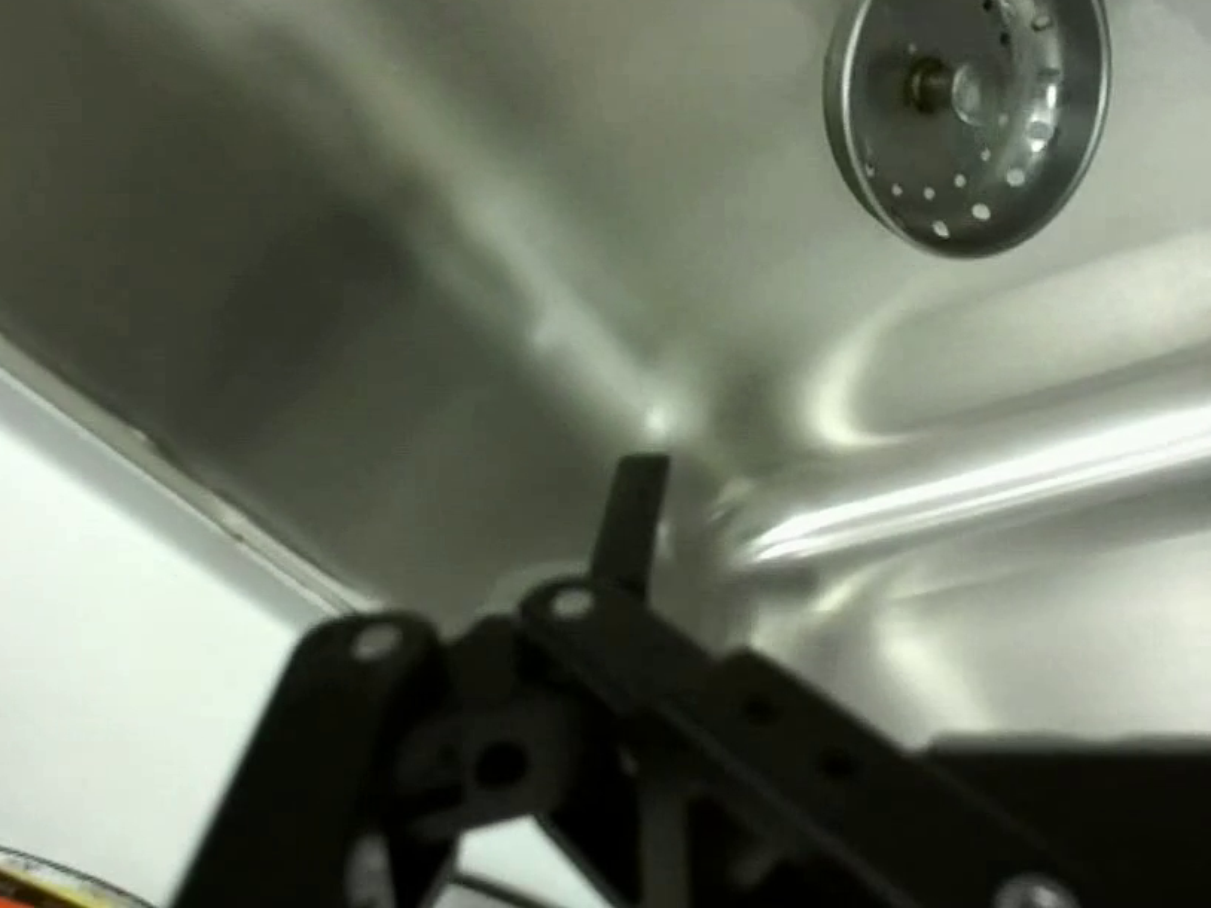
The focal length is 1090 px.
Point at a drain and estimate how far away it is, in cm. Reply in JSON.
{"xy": [969, 64], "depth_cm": 28.6}
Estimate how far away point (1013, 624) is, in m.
0.396
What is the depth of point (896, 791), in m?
0.081
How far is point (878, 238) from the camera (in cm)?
32.8
